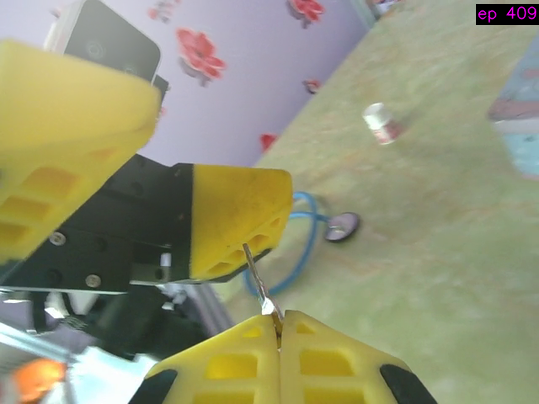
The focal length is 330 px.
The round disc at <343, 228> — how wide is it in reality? 4.5 cm
